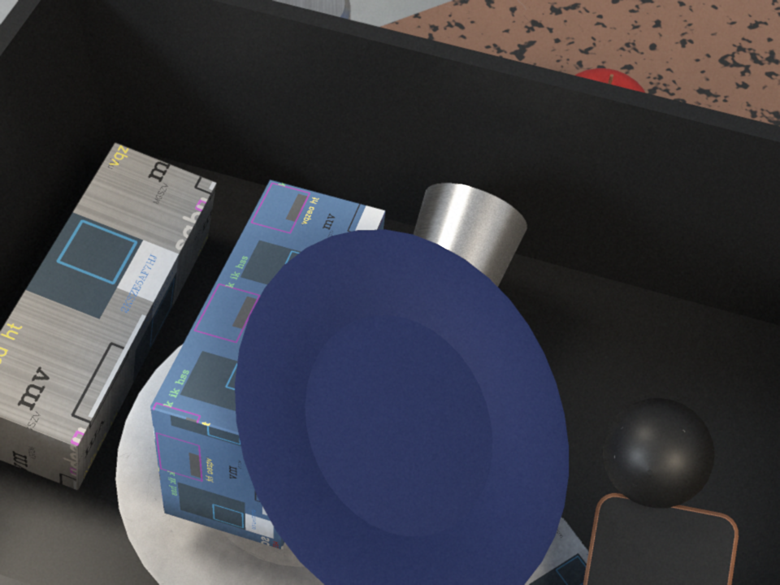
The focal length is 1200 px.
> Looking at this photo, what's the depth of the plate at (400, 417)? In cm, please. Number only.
58.6
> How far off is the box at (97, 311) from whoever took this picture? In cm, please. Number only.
72.2
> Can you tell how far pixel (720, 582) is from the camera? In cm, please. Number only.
61.1
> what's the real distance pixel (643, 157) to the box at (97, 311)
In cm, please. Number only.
34.5
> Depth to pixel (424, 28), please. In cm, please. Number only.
98.0
